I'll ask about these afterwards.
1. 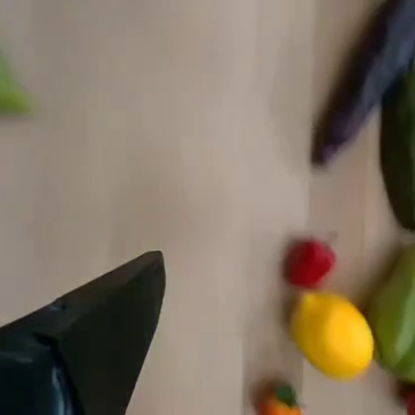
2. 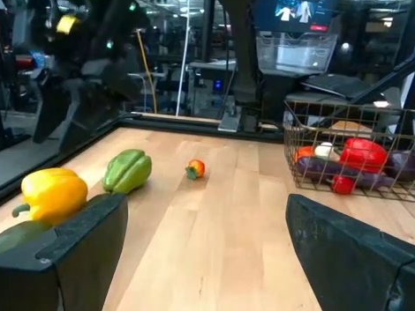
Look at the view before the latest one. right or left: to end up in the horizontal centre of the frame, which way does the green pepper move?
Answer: Left
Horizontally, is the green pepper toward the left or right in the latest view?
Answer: Left
